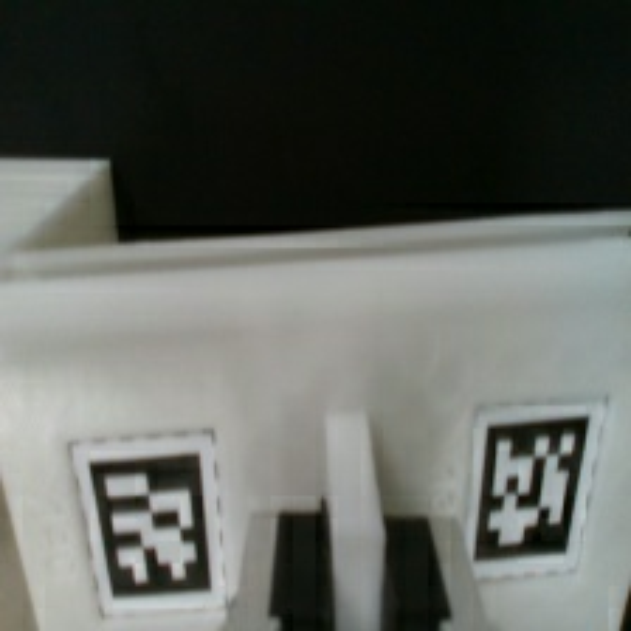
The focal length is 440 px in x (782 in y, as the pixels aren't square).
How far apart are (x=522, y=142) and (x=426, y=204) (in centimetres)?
2.8

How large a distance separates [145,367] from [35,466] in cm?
3.2

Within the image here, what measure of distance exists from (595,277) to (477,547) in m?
0.050

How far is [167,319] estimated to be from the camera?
0.101 metres

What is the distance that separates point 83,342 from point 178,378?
0.021m

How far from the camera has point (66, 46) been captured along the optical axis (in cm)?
12.0

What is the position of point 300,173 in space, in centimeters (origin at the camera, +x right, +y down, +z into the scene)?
(-0.6, -2.2, 12.9)

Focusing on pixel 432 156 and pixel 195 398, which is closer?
pixel 195 398

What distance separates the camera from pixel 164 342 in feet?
0.334

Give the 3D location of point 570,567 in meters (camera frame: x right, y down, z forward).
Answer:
(0.070, 0.041, 0.125)

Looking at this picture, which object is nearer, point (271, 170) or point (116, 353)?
point (116, 353)

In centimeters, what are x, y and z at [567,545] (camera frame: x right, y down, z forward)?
(6.8, 3.7, 12.3)

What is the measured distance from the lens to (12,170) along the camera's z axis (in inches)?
5.09

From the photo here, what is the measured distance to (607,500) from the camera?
0.395 ft

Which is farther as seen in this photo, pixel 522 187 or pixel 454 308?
pixel 522 187

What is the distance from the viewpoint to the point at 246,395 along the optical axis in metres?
0.107

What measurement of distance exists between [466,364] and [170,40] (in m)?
0.091

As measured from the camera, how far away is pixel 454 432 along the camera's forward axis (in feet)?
0.370

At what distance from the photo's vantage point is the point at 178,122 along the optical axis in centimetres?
12.5

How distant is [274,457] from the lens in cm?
11.2
